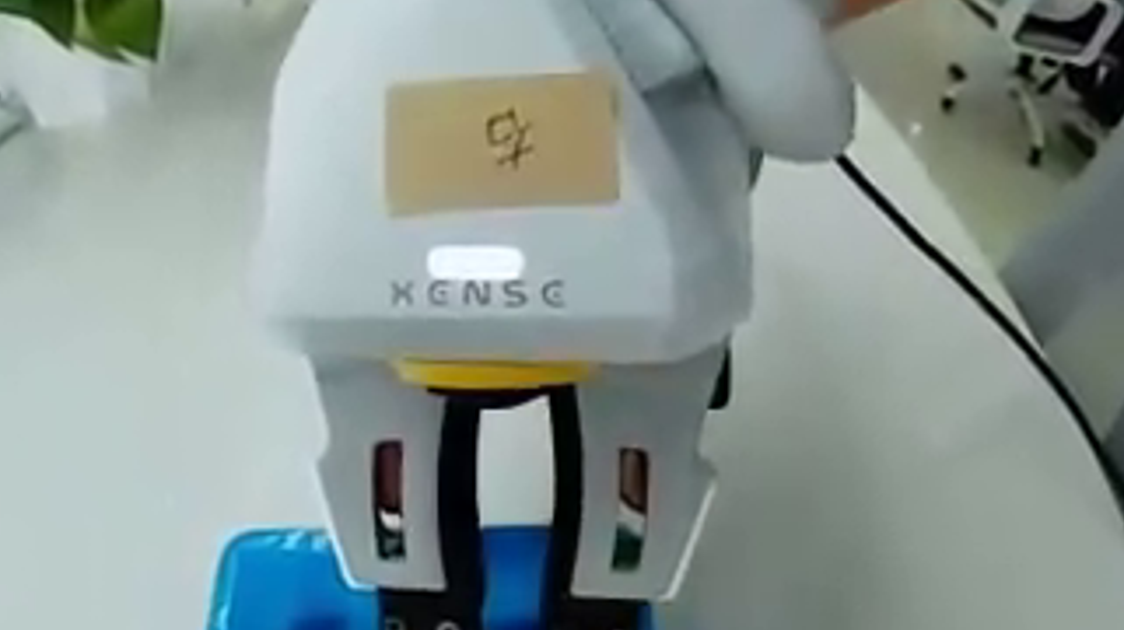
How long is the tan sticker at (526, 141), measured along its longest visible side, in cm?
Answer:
2.6 centimetres.
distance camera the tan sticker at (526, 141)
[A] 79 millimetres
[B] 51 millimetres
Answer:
[A]
